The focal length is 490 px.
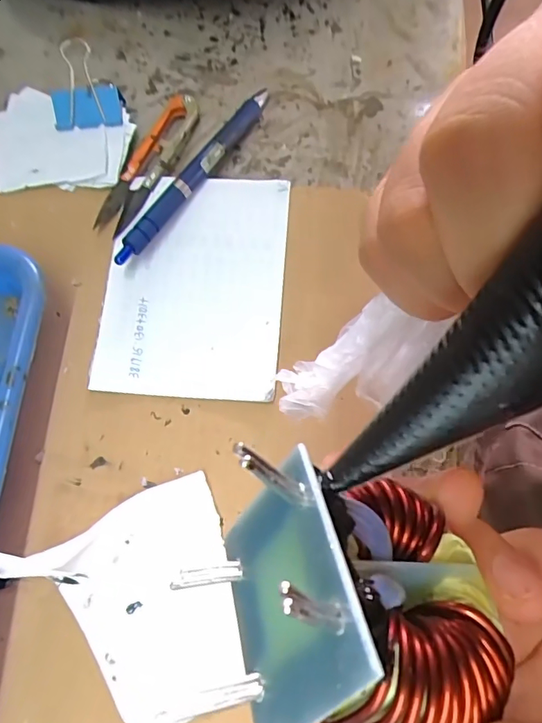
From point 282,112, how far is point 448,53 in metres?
0.114

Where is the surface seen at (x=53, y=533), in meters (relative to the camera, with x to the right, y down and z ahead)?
(-0.103, 0.082, 0.235)

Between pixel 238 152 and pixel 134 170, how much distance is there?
64 millimetres

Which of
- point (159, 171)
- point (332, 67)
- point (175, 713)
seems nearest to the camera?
point (175, 713)

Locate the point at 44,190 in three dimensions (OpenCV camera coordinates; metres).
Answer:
(-0.135, -0.102, 0.293)

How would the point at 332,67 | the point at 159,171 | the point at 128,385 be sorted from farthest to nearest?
the point at 332,67
the point at 159,171
the point at 128,385

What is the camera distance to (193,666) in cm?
21.4

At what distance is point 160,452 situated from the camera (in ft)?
0.805

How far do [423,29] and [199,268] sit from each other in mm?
223

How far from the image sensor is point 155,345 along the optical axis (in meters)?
0.260

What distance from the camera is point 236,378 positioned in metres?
0.251

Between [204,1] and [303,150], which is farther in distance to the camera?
[204,1]

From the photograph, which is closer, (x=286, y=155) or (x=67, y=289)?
(x=67, y=289)

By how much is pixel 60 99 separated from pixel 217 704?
33.0 centimetres

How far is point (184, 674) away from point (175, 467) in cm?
8.9

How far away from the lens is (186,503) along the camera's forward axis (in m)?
0.235

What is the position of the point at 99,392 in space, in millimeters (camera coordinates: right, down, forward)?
(-88, 16, 252)

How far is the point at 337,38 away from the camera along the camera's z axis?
326 millimetres

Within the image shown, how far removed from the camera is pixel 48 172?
292 millimetres

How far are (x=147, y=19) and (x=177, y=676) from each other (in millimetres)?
389

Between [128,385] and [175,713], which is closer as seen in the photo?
[175,713]

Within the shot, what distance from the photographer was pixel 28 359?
22.9cm

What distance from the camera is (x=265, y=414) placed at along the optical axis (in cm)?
24.7
